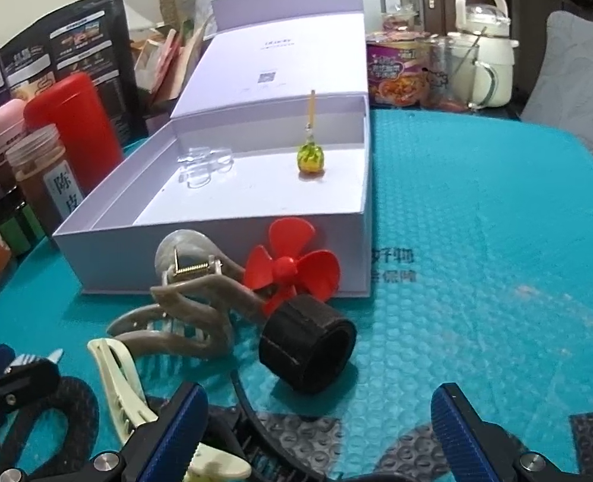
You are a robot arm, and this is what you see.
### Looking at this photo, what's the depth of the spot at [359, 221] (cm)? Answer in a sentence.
Seen from the camera, the spot at [359, 221] lies at a depth of 18.2 cm.

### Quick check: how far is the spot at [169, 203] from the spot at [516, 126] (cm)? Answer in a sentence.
distance from the spot at [169, 203] to the spot at [516, 126] is roughly 39.7 cm

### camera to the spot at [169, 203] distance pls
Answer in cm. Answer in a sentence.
The distance between the lens and the spot at [169, 203] is 34.4 cm.

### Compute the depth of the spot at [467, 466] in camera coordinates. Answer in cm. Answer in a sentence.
Seen from the camera, the spot at [467, 466] lies at a depth of 7.3 cm.

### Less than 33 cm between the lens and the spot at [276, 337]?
yes

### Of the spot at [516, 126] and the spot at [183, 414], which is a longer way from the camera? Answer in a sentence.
Looking at the spot at [516, 126] and the spot at [183, 414], the one further back is the spot at [516, 126].

